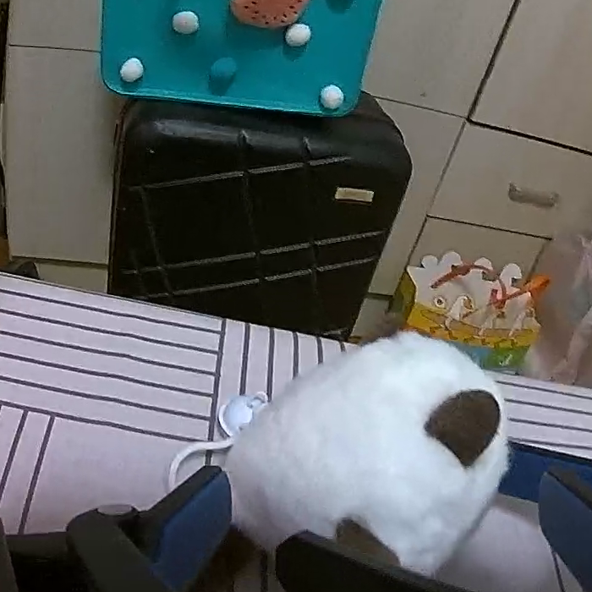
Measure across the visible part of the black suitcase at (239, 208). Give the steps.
Physical size ≈ 34.5 cm
Opposite edges: (114, 200), (394, 218)
Size in the image = √((394 − 114)² + (218 − 200)²) = 281 px
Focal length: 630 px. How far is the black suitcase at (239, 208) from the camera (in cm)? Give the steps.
Depth = focal length × physical size ÷ size in the image = 630 × 34.5 ÷ 281 = 77.3 cm
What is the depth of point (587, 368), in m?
1.143
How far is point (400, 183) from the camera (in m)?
0.761
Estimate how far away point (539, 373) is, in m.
1.180
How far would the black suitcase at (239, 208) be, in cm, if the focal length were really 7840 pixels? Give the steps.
Depth = focal length × physical size ÷ size in the image = 7840 × 34.5 ÷ 281 = 962.6 cm
